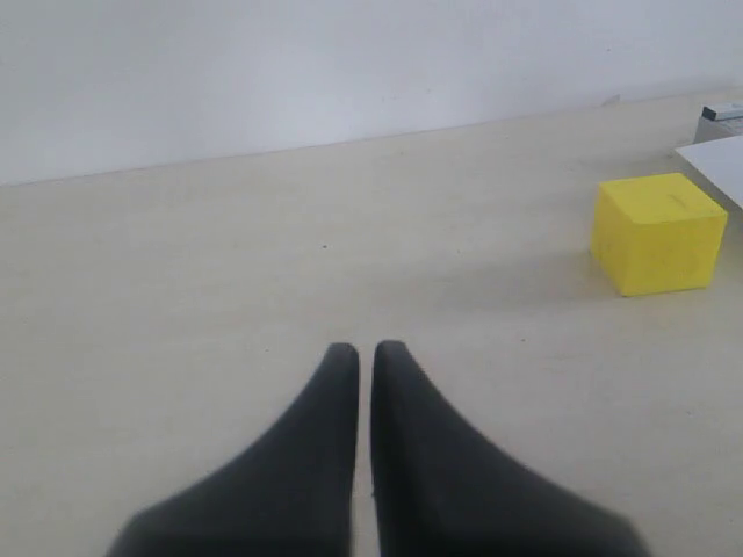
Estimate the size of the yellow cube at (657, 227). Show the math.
Real span ~ 8.2 cm
Edge pixels: (651, 176), (666, 291)
Span in the image = sqrt((666 - 651)**2 + (291 - 176)**2) = 116 px
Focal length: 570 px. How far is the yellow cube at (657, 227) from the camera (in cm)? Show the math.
Distance from the camera = focal length * real span / span in the image = 570 * 8.2 / 116 = 40.3 cm
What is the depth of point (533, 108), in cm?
67.7
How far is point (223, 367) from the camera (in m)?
0.375
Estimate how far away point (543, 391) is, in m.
0.334
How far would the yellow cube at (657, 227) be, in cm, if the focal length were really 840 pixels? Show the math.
Distance from the camera = focal length * real span / span in the image = 840 * 8.2 / 116 = 59.4 cm
